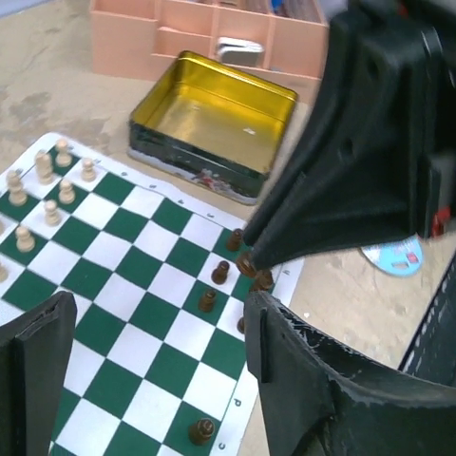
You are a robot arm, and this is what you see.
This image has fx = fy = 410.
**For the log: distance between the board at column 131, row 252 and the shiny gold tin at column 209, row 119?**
23.7cm

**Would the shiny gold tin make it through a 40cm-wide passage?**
Yes

